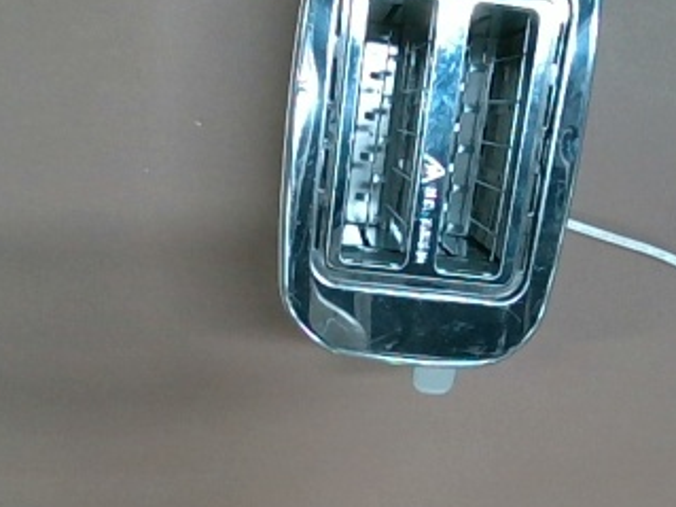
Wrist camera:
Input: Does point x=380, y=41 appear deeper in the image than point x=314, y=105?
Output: yes
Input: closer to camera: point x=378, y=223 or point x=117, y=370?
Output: point x=378, y=223
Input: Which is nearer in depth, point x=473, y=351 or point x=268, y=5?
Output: point x=473, y=351
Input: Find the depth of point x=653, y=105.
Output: 60.7 cm
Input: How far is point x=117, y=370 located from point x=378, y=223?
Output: 25.3 cm
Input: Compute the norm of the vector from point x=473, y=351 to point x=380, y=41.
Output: 19.0 cm
